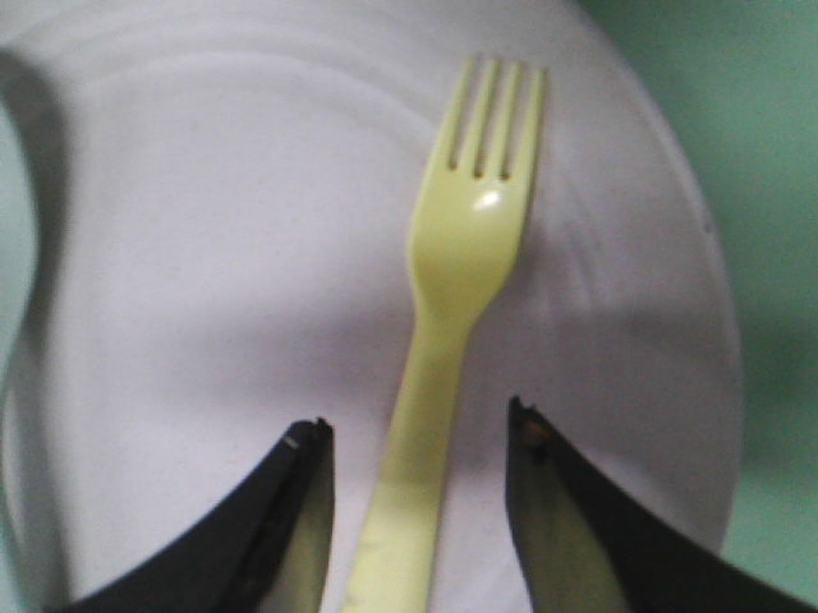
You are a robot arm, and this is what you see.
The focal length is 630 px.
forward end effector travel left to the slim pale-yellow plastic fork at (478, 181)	4.4 cm.
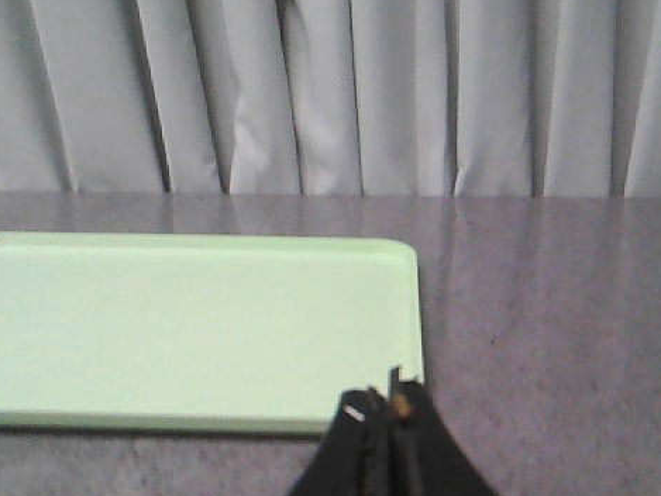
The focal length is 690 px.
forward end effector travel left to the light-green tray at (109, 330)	29.2 cm.
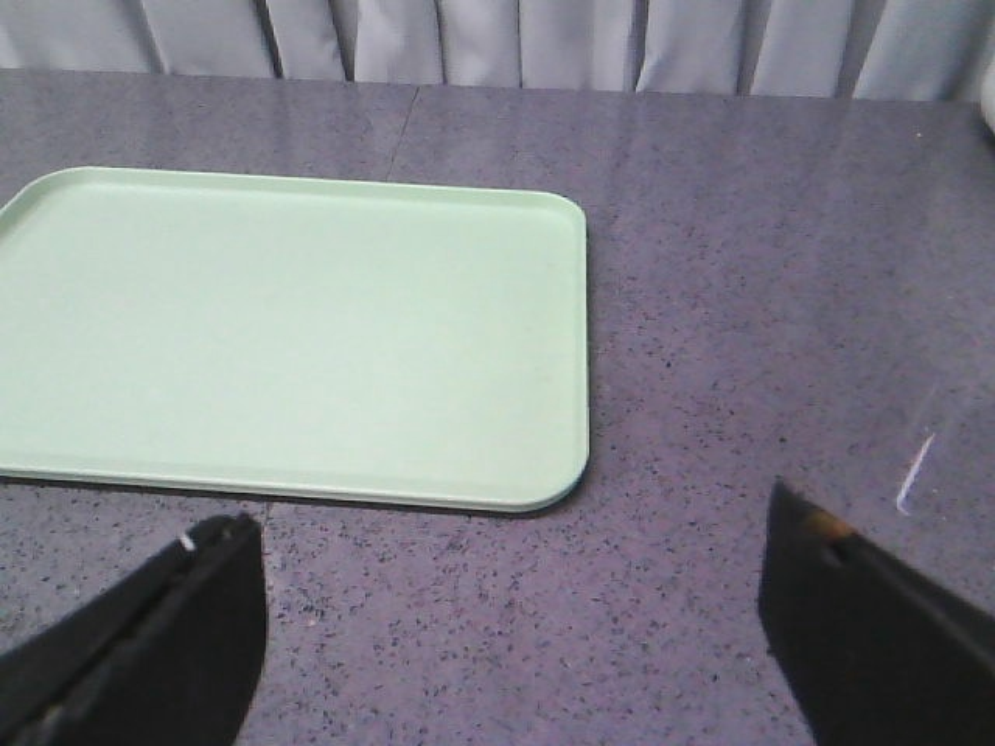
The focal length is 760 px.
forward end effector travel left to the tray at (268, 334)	29.8 cm.
